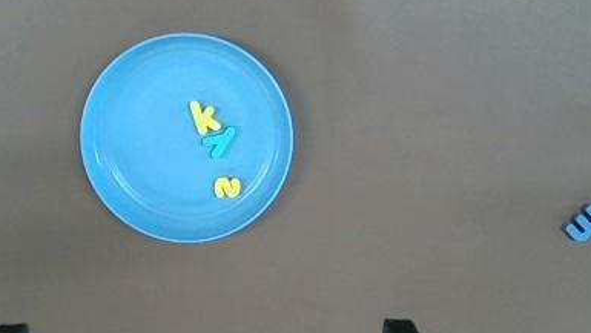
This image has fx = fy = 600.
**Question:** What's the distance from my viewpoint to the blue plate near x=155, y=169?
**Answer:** ~58 cm

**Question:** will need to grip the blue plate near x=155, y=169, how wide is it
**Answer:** ~20 cm

